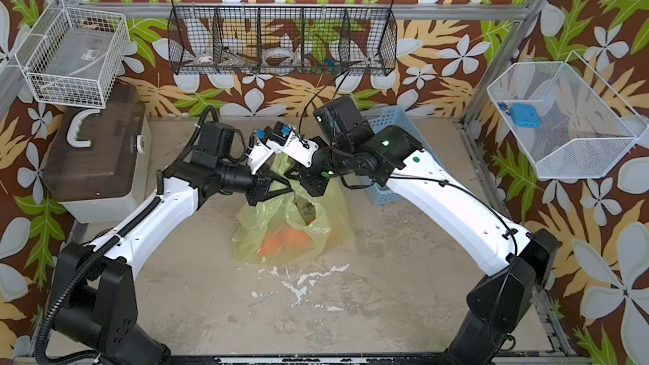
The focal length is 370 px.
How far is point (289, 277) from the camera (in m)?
0.895
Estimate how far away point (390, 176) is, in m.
0.529
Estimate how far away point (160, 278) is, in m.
0.895
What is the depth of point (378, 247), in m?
0.950
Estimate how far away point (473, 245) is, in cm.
47.9
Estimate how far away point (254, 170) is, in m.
0.709
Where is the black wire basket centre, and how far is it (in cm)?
(261, 34), 98.8 cm
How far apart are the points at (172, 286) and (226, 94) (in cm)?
60.3
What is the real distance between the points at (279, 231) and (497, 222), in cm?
46.1
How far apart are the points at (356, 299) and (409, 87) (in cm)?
67.3
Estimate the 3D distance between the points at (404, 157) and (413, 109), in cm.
79.1
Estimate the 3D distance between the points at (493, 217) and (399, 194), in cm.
12.0
